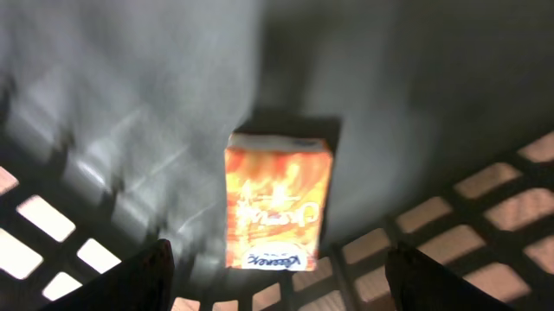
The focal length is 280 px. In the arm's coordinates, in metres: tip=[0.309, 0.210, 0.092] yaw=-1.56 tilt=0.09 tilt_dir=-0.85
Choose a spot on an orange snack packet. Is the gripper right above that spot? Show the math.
Orange snack packet: pixel (278, 165)
Going straight down, the gripper lands at: (270, 187)
Gap right in the picture: about 0.004 m
Gap up in the picture: about 0.011 m
Picture right, in the arm's axes = (cos(yaw), sin(yaw)) = (cos(-1.56), sin(-1.56)) = (0.011, -1.000)
Picture up, in the arm's axes = (-sin(yaw), cos(yaw)) = (1.000, 0.011)
Move = gap right * picture right + gap up * picture up = 0.004 * (0.011, -1.000) + 0.011 * (1.000, 0.011) = (0.011, -0.004) m
Goal = tip + move = (0.309, 0.210) + (0.011, -0.004) = (0.320, 0.206) m
Length of the move = sqrt(0.011^2 + (-0.004)^2) = 0.012 m
Lined up (within 0.02 m)? 0.012 < 0.02, so yes
